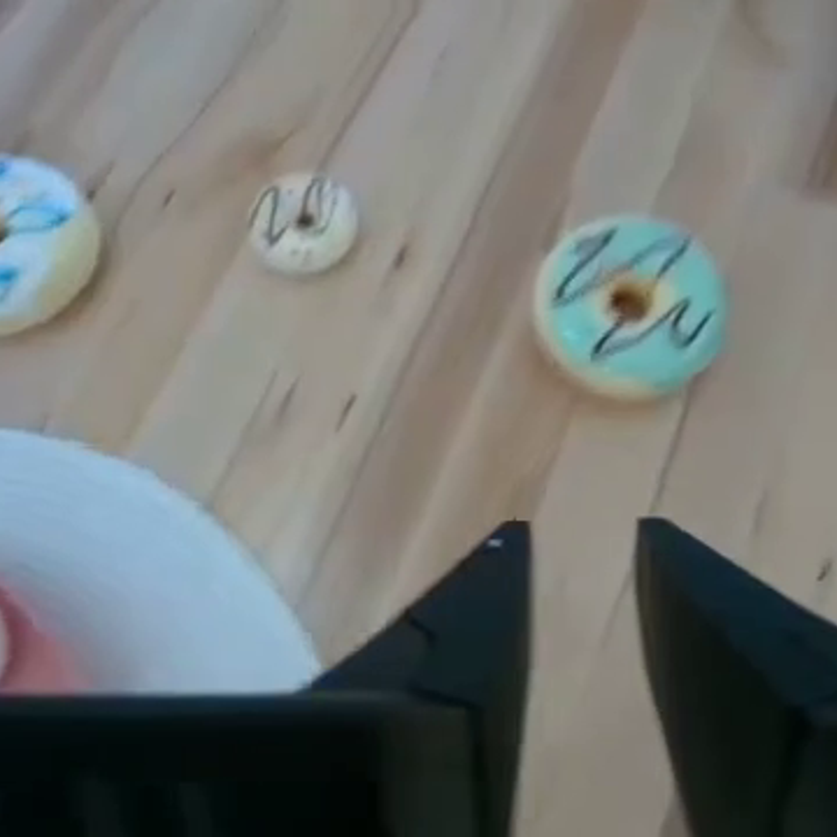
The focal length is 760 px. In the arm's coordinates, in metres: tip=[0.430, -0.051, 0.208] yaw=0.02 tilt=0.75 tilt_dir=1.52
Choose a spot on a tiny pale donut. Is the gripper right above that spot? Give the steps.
Tiny pale donut: pixel (626, 301)
Spot straight below the gripper: (517, 675)
Offset right in the image ≈ 0.046 m
Offset up in the image ≈ 0.150 m
Image right, in the arm's axes = (cos(yaw), sin(yaw)) = (cos(0.02), sin(0.02)) = (1.000, 0.020)
Image up, in the arm's axes = (-sin(yaw), cos(yaw)) = (-0.020, 1.000)
Move = offset right * image right + offset up * image up = 0.046 * (1.000, 0.020) + 0.150 * (-0.020, 1.000) = (0.043, 0.151) m
Goal = tip + move = (0.430, -0.051) + (0.043, 0.151) = (0.473, 0.100) m
Length of the move = sqrt(0.043^2 + 0.151^2) = 0.157 m
Lined up (within 0.02 m)? 0.157 >= 0.02, so no
